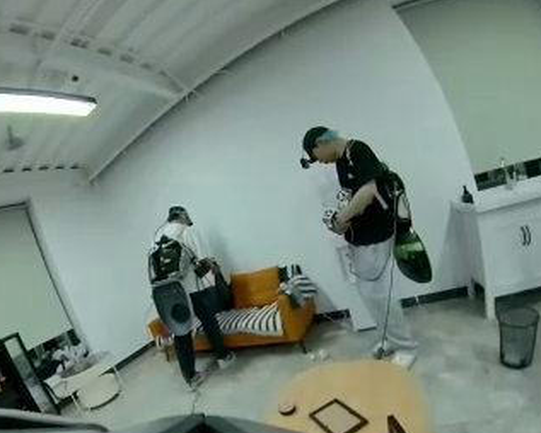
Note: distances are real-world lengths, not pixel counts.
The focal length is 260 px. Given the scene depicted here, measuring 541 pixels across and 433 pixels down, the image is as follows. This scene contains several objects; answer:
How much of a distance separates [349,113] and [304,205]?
0.879 m

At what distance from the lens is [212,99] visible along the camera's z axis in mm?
2664

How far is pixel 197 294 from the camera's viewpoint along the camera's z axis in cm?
198.5

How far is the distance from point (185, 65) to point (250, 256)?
6.693 feet

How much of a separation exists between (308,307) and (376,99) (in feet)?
6.116

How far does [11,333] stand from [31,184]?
182.3 cm

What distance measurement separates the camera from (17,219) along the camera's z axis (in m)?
2.260

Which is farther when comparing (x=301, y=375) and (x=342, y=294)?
(x=342, y=294)

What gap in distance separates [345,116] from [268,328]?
1879 mm

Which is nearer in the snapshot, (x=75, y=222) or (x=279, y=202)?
(x=279, y=202)

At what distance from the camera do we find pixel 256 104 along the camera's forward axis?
99.59 inches

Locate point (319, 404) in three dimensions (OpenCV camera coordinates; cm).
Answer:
(19.3, 59.6, 70.4)

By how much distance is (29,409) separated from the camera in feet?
4.060

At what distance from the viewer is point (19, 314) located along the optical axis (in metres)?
1.854

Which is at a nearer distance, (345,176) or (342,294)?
(345,176)

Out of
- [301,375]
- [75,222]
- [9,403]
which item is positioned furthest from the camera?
[75,222]

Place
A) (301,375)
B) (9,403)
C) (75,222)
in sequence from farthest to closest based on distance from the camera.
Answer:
(75,222), (9,403), (301,375)

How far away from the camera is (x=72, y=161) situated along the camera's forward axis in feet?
9.451

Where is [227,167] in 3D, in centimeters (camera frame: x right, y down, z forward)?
(-41.6, -49.8, 265.3)

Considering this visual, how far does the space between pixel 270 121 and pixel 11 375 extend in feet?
11.162

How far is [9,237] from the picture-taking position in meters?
2.085

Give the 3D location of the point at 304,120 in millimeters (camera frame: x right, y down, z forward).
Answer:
(314, -860, 2405)

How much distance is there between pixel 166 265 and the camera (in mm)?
1815
